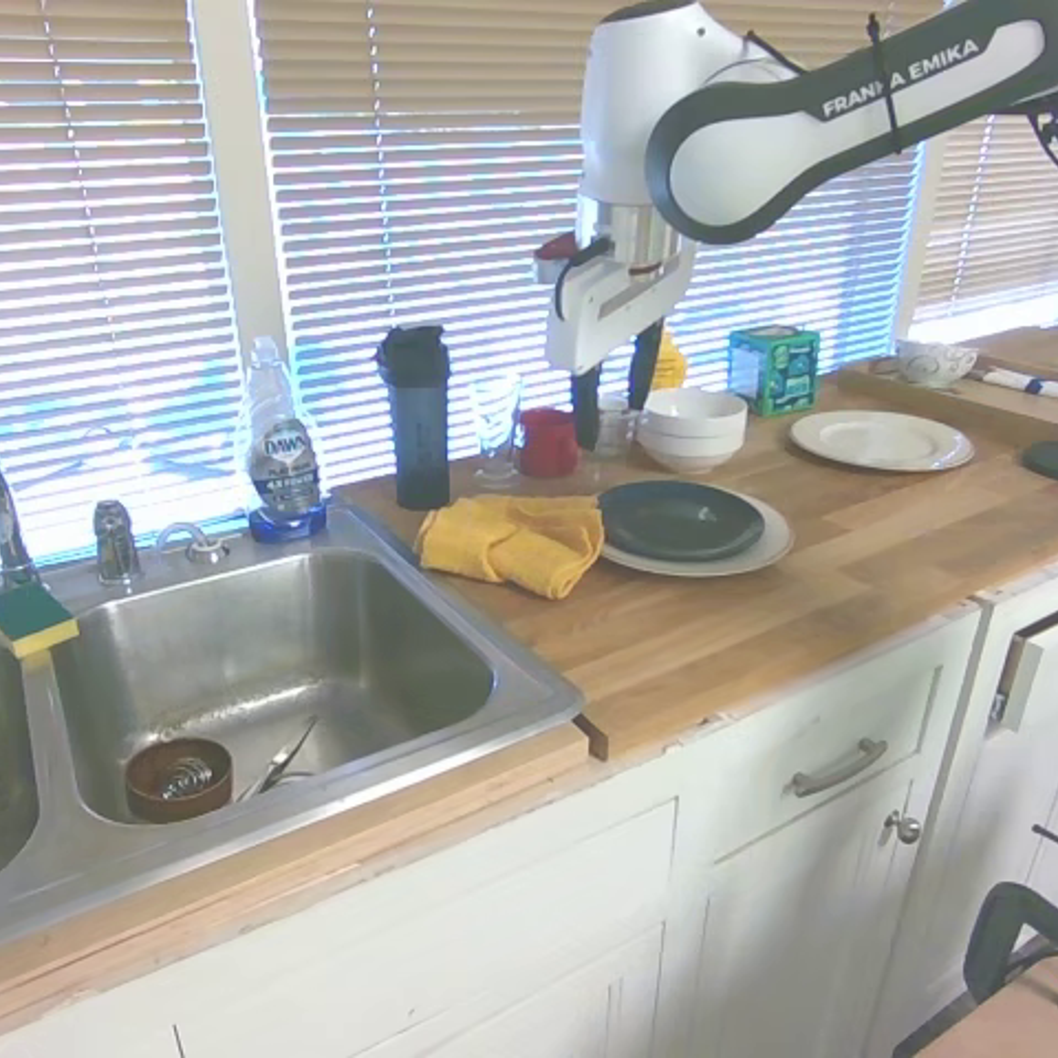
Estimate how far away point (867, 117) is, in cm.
51.7
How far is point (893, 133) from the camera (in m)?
0.517
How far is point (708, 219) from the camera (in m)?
0.573
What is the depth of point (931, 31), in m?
0.489
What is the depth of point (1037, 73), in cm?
48.4
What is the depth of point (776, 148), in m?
0.537
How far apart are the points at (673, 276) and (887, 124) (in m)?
0.280
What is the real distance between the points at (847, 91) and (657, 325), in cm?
31.7
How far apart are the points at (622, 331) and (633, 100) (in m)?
0.186
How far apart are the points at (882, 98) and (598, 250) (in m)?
0.233
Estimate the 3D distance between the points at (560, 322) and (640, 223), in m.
0.097
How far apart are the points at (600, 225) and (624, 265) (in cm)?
3.9
